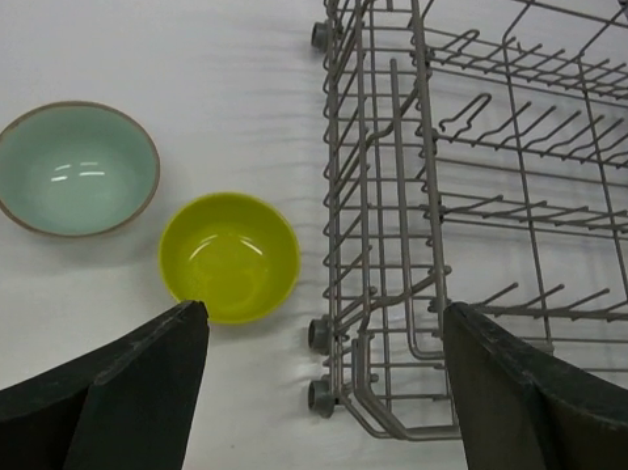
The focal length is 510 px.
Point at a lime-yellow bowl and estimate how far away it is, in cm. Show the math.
Position in the image: (228, 246)
Endpoints: (172, 220), (288, 293)
Size in pixels = sqrt((288 - 172)^2 + (293 - 220)^2) = 137 px
Real size ≈ 11.2 cm
Distance from the camera = focal length * real size / size in pixels = 510 * 11.2 / 137 = 41.7 cm
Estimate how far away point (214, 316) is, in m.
0.425
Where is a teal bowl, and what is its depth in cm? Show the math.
Position in the image: (74, 168)
Endpoints: (73, 101), (73, 236)
Size in pixels = 236 - 101 = 135 px
Real size ≈ 10.9 cm
Distance from the camera = focal length * real size / size in pixels = 510 * 10.9 / 135 = 41.2 cm
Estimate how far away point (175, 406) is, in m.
0.121
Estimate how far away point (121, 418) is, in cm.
9.3
